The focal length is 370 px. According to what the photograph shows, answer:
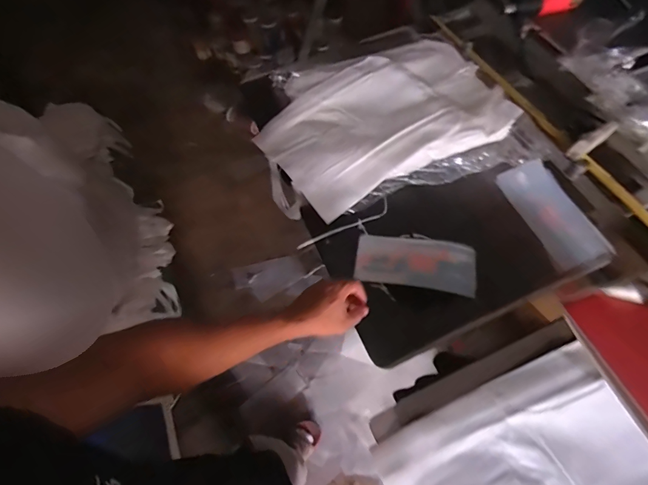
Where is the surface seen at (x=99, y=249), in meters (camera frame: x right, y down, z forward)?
(-0.635, 0.020, 1.037)

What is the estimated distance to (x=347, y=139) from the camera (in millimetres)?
842

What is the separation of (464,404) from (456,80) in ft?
2.56

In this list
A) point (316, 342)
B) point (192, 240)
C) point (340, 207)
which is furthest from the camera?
point (192, 240)

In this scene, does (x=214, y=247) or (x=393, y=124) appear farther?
(x=214, y=247)

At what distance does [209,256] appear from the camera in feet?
5.93

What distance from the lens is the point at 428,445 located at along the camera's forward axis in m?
0.50

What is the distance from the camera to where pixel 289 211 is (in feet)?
3.33

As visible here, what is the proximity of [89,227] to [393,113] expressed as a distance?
2.774 feet

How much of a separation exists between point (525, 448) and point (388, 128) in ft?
2.19

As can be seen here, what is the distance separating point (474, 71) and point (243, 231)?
4.164 feet

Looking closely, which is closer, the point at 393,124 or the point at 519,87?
the point at 393,124

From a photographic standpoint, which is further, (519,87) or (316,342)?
(316,342)

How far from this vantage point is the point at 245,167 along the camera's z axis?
1.87m

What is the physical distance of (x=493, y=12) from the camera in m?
1.18

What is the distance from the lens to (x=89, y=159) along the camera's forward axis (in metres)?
1.35

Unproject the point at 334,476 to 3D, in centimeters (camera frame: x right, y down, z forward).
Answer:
(3.7, 82.3, 128.5)

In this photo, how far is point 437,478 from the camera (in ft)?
1.58

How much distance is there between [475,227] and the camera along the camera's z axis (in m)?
0.81

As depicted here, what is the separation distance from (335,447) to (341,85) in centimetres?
122.3

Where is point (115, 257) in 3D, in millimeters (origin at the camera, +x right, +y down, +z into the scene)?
(-628, 47, 1103)

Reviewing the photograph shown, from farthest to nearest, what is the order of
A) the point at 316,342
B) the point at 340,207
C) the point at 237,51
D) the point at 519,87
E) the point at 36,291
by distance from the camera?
1. the point at 237,51
2. the point at 316,342
3. the point at 519,87
4. the point at 36,291
5. the point at 340,207

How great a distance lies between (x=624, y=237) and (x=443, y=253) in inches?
17.17
